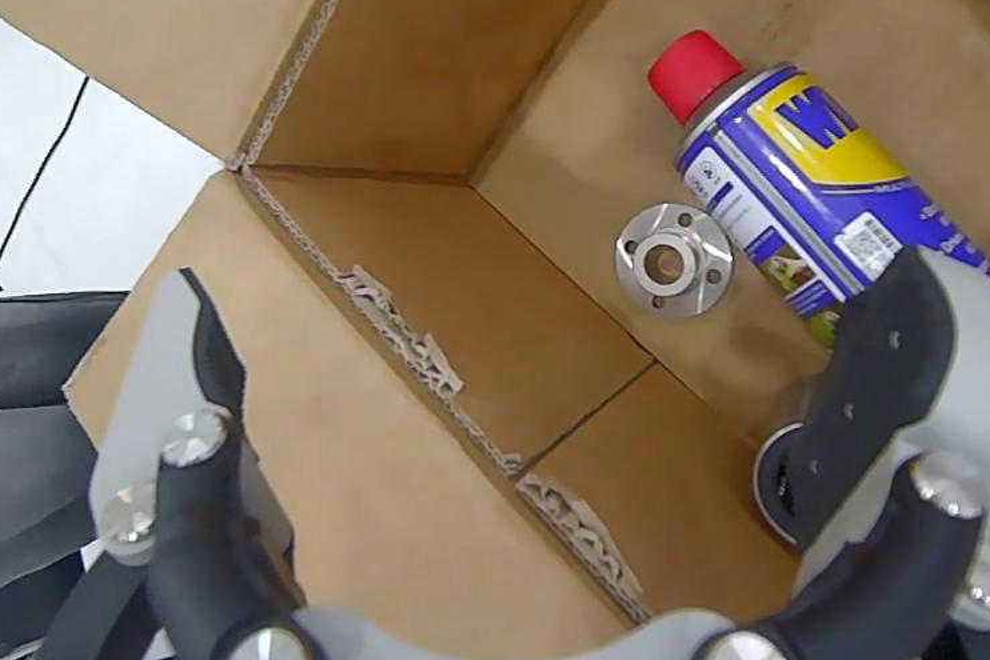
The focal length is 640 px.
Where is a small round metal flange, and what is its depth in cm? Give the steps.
Location: (670, 258)
Edges: (648, 208), (701, 313)
Span in the image = sqrt((701 - 648)^2 + (313 - 208)^2) = 118 px
Actual span ≈ 5.6 cm
Distance = focal length * actual span / span in the image = 640 * 5.6 / 118 = 30.4 cm
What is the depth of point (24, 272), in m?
1.57
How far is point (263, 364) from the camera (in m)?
0.22
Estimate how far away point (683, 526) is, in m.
0.22
